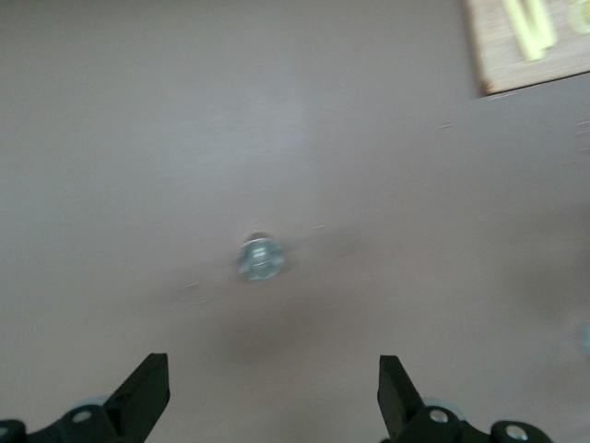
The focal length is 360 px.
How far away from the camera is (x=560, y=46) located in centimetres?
53.7

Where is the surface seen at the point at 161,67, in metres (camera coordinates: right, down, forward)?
(-0.190, -0.219, 0.493)

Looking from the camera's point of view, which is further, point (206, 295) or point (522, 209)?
point (522, 209)

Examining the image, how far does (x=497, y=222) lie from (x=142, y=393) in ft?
1.930

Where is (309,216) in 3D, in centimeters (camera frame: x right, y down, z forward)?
(1.7, -1.3, 53.7)

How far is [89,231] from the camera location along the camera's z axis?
0.502 metres

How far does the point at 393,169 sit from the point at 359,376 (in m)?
0.330

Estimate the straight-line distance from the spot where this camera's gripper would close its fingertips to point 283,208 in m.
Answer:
0.377

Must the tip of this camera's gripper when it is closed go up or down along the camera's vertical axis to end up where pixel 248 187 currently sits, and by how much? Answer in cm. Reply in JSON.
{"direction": "up", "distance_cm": 11.7}

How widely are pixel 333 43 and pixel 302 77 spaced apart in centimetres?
6.7

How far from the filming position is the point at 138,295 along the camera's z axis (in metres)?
0.518

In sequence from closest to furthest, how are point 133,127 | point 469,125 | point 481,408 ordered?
1. point 133,127
2. point 469,125
3. point 481,408

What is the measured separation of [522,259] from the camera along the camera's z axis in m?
0.584

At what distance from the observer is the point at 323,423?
56.9 cm

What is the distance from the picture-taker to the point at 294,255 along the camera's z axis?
53.9cm

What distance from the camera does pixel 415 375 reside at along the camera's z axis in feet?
1.904

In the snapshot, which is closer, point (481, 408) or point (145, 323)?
point (145, 323)

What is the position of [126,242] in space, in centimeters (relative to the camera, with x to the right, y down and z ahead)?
(-24.5, 2.4, 50.9)

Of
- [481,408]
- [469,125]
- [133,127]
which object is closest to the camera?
[133,127]

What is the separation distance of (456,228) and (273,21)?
0.416 m

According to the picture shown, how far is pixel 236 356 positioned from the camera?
1.781 ft

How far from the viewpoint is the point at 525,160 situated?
56.9 cm

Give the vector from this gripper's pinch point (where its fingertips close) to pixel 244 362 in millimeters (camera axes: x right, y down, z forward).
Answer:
(-71, 147, 381)

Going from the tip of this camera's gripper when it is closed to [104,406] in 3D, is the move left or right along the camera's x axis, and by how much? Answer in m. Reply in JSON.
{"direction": "left", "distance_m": 0.052}

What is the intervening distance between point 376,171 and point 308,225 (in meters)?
0.133

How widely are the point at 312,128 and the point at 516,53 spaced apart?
1.078 feet

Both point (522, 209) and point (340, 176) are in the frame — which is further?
point (522, 209)
